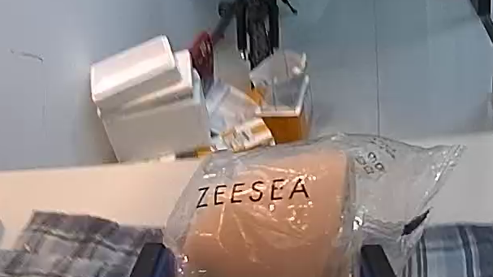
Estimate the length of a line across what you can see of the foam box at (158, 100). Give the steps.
Real span ≈ 29.9 cm
Edges: (100, 120), (201, 86)
Span in pixels = √((201 − 100)² + (120 − 86)²) = 107 px
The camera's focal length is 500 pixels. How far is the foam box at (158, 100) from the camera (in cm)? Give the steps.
Distance = focal length × real span / span in pixels = 500 × 29.9 / 107 = 139.7 cm
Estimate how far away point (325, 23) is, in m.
2.516
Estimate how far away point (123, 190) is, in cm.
42.4
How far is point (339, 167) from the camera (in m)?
0.123
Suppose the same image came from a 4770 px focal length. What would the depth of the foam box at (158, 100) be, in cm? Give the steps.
Distance = focal length × real span / span in pixels = 4770 × 29.9 / 107 = 1332.9 cm
